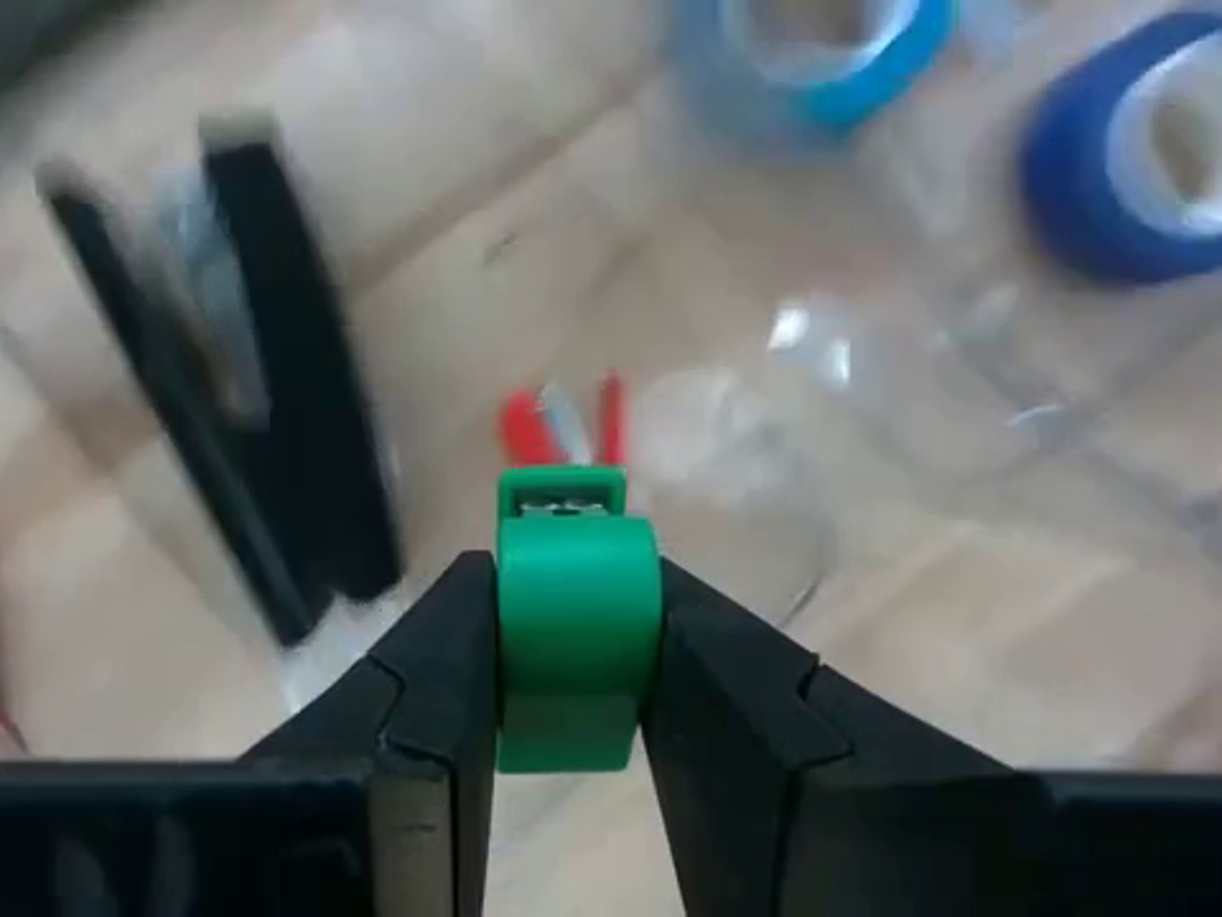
### Width of the green staple remover please.
Roughly 1.7cm

### How long is the green staple remover in actual size?
Roughly 3.7cm

